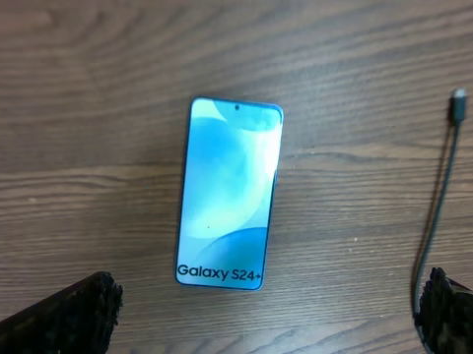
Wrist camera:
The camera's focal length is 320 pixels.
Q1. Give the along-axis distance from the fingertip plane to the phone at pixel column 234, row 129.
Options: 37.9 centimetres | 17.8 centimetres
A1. 17.8 centimetres

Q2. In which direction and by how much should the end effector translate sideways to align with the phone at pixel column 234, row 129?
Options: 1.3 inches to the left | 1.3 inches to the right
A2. 1.3 inches to the left

